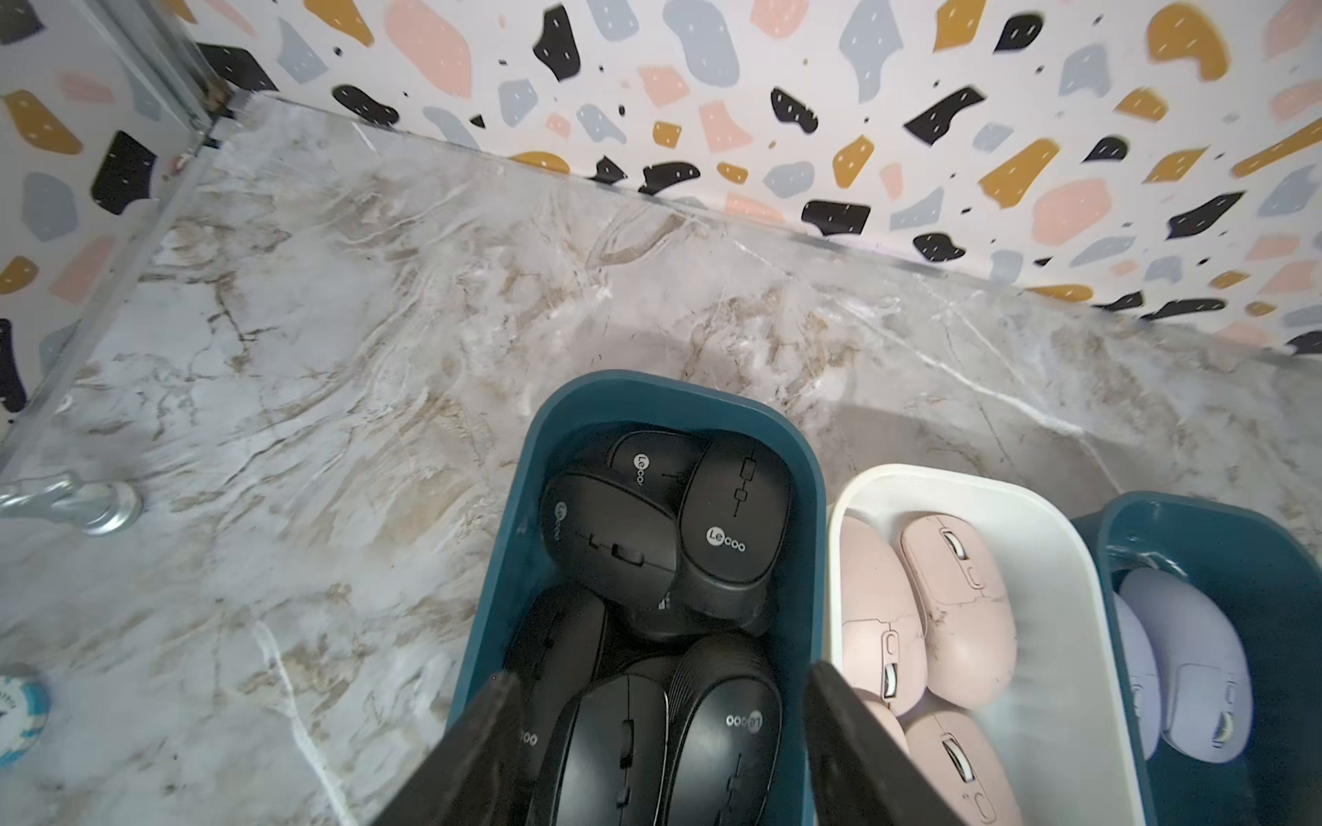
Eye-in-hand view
**Question:** With y measured upward from the image's bottom edge, which of the pink mouse at (971, 638) or the black mouse at (737, 497) comes first when sorting by y ascending?
**Answer:** the pink mouse

**Question:** If the wrist camera rolled 180 degrees about its lens axis, on which side of the black mouse at (737, 497) would the pink mouse at (971, 638) appear, right or left?
**Answer:** left

**Question:** In standard image coordinates, where y grows downward, which of the black mouse at (737, 497) or the pink mouse at (971, 638) has the larger y value?
**Answer:** the pink mouse

**Question:** If x-coordinates increased from the right edge toward the left edge, would the black mouse at (737, 497) have a lower x-coordinate than the pink mouse at (971, 638)?
**Answer:** no

